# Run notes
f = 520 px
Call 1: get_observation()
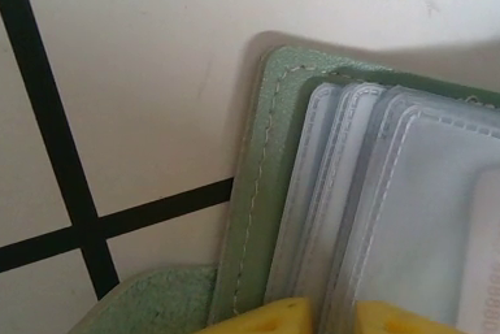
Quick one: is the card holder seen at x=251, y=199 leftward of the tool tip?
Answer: Yes
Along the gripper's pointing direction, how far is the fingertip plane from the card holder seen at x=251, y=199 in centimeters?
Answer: 0.5 cm
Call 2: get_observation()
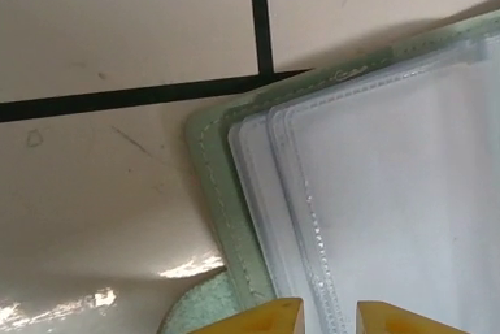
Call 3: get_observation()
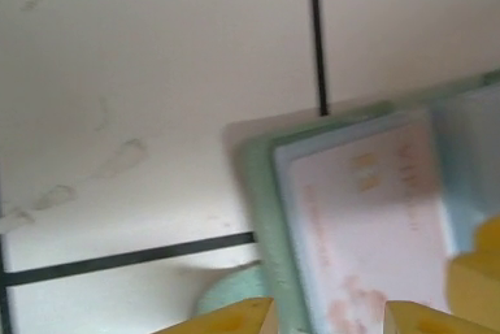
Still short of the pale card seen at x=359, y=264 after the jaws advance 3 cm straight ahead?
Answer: Yes
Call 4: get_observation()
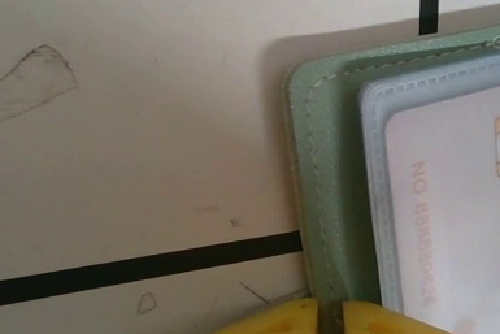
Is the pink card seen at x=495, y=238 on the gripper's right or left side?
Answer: Right
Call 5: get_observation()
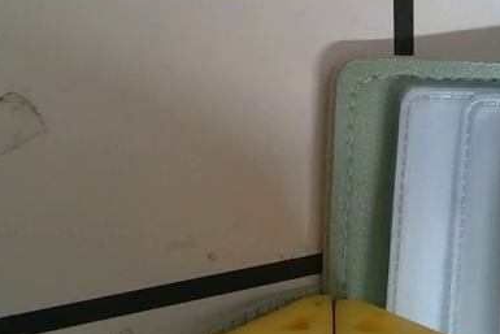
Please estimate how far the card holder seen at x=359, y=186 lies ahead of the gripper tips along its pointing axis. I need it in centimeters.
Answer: 0.8 cm
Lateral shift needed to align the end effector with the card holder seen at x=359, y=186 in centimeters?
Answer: Right by 0.5 cm
